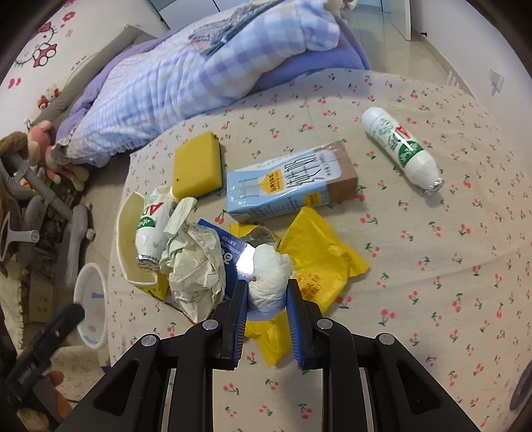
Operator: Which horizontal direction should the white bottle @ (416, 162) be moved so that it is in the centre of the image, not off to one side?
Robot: left
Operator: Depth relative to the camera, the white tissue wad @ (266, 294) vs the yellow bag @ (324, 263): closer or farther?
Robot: closer
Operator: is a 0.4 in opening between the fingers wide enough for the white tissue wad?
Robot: no
